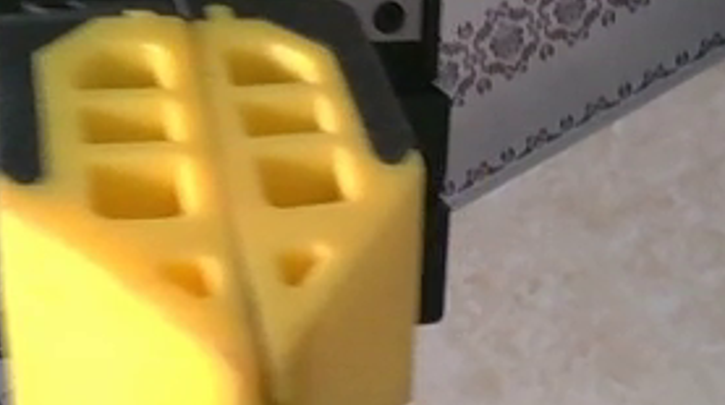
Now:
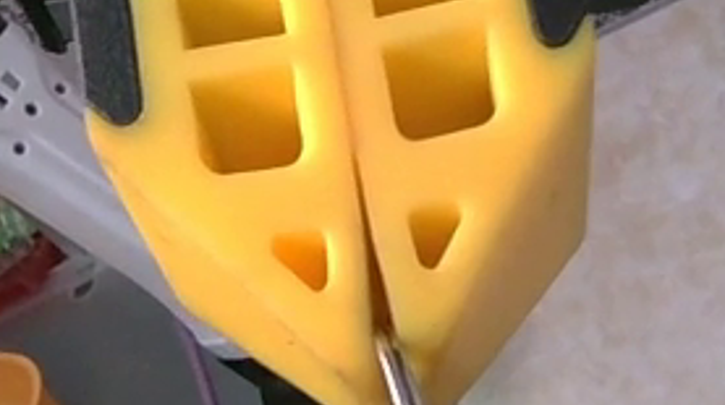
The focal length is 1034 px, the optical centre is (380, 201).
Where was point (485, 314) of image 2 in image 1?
moved
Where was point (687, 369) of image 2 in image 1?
out of view
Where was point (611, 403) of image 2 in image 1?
out of view
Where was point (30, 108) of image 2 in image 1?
out of view
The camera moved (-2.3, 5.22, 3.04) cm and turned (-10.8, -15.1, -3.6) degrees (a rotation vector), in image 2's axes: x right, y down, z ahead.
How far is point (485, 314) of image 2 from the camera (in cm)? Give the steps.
Same point in image 1: it moved, so can't triangulate
Estimated depth ≈ 10.3 cm
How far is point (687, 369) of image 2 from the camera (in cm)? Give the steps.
Same point in image 1: out of view, so can't triangulate
Estimated depth ≈ 56.5 cm
